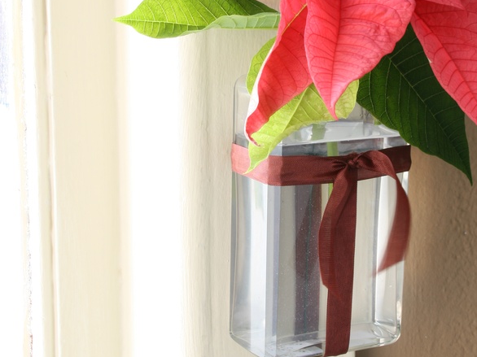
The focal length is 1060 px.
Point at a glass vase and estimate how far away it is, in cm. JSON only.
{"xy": [292, 245], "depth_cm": 57.8}
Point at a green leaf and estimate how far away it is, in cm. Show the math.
Position in the image: (198, 12)
Endpoints: (117, 18), (275, 10)
Size in pixels = √((275 − 117)² + (18 − 10)²) = 158 px
Actual size ≈ 8.4 cm
Distance = focal length × actual size / size in pixels = 1060 × 8.4 / 158 = 56.4 cm
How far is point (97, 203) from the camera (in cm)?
66.8
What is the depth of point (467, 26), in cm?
53.2
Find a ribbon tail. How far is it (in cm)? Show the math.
Position in the image: (339, 258)
Endpoints: (335, 354), (346, 166)
Size in pixels = √((346 − 335)² + (354 − 166)²) = 188 px
Actual size ≈ 10.3 cm
Distance = focal length × actual size / size in pixels = 1060 × 10.3 / 188 = 58.1 cm
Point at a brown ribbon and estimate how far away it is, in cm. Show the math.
Position in the image: (339, 218)
Endpoints: (324, 157), (346, 350)
Size in pixels = √((346 − 324)² + (350 − 157)²) = 194 px
Actual size ≈ 10.6 cm
Distance = focal length × actual size / size in pixels = 1060 × 10.6 / 194 = 57.9 cm
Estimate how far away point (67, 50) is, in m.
0.65
